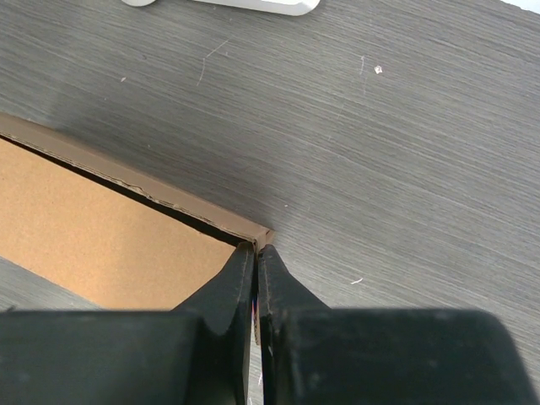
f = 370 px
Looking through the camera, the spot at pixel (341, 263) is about 36.2 centimeters away.
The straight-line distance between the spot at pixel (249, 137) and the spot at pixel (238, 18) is 12.2 centimeters.
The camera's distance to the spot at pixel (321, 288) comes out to 36.2 centimeters.
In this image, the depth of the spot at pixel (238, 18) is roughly 37.3 centimeters.
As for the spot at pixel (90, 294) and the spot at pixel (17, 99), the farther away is the spot at pixel (17, 99).
